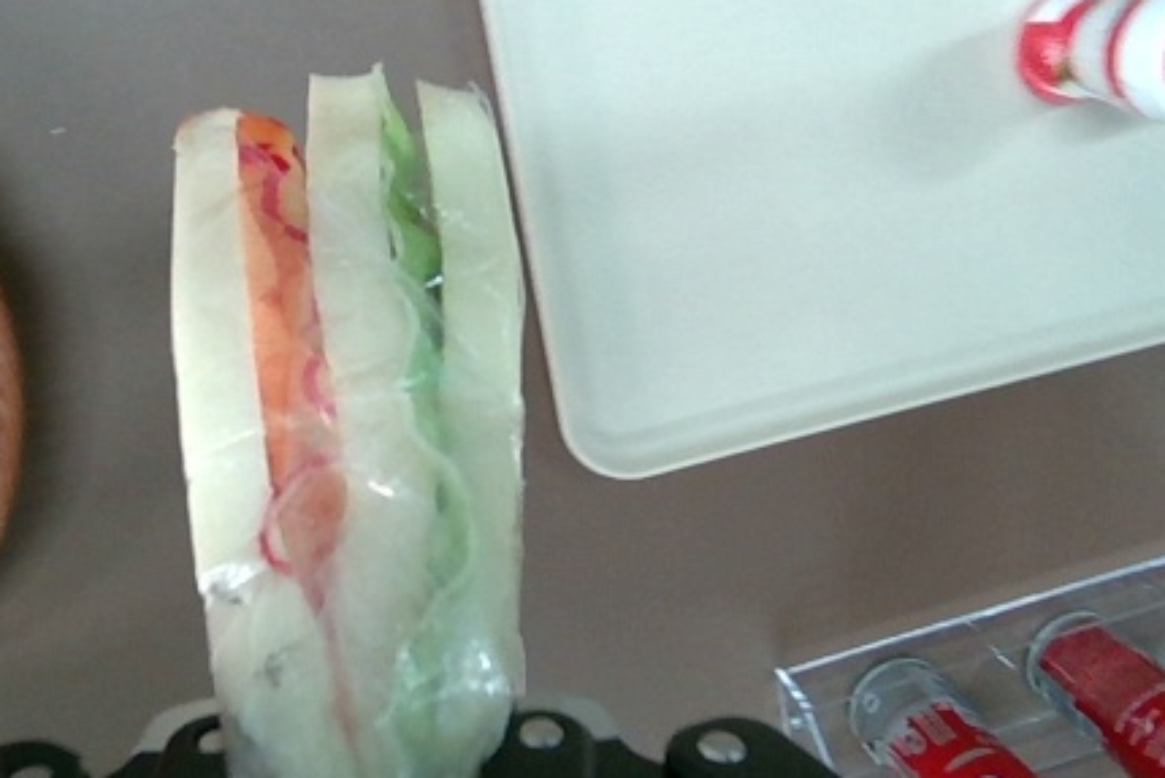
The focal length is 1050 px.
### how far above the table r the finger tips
The drop is 27.9 cm.

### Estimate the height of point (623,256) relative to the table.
Its height is 0.0 cm.

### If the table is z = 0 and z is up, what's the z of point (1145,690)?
It's 6.5 cm up.

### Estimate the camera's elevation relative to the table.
The camera is at 42.6 cm.

